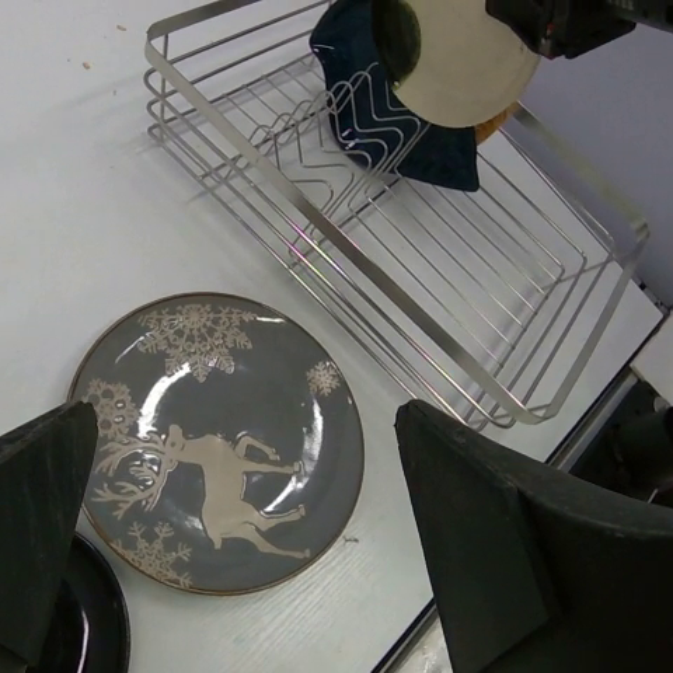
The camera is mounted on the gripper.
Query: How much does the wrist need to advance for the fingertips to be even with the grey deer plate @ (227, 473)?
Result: Roughly 88 mm.
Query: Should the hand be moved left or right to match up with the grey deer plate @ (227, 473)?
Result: Left, judging by the image.
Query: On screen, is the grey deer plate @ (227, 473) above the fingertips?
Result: No.
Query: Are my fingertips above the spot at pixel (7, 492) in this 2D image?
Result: Yes.
